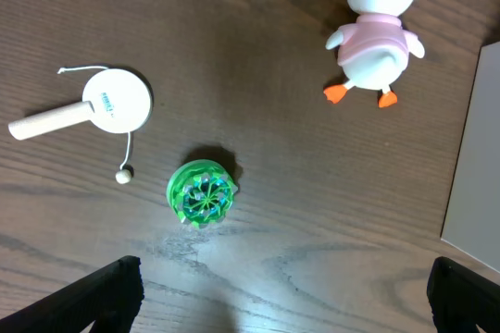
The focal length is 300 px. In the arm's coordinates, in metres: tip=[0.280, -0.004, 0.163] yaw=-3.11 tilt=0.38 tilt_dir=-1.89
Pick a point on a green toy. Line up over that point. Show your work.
Green toy: pixel (201, 191)
Spot straight below the gripper: (253, 184)
Gap right in the picture ≈ -0.042 m
Gap up in the picture ≈ 0.000 m
Picture right, in the arm's axes = (cos(yaw), sin(yaw)) = (cos(-3.11), sin(-3.11)) = (-1.000, -0.032)
Picture up, in the arm's axes = (-sin(yaw), cos(yaw)) = (0.032, -1.000)
Move = gap right × picture right + gap up × picture up = -0.042 × (-1.000, -0.032) + 0.000 × (0.032, -1.000) = (0.042, 0.001) m
Target = tip + move = (0.280, -0.004) + (0.042, 0.001) = (0.322, -0.003) m
Length of the move = √(0.042² + 0.001²) = 0.042 m
Lined up already (within 0.02 m)? 0.042 ≥ 0.02, so no
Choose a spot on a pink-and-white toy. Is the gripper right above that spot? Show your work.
Pink-and-white toy: pixel (374, 41)
Spot straight below the gripper: (253, 184)
Gap right in the picture ≈ 0.085 m
Gap up in the picture ≈ 0.113 m
Picture right, in the arm's axes = (cos(yaw), sin(yaw)) = (cos(-3.11), sin(-3.11)) = (-1.000, -0.032)
Picture up, in the arm's axes = (-sin(yaw), cos(yaw)) = (0.032, -1.000)
Move = gap right × picture right + gap up × picture up = 0.085 × (-1.000, -0.032) + 0.113 × (0.032, -1.000) = (-0.081, -0.116) m
Target = tip + move = (0.280, -0.004) + (-0.081, -0.116) = (0.199, -0.120) m
Length of the move = √((-0.081)² + (-0.116)²) = 0.141 m
Lined up (within 0.02 m)? 0.141 ≥ 0.02, so no
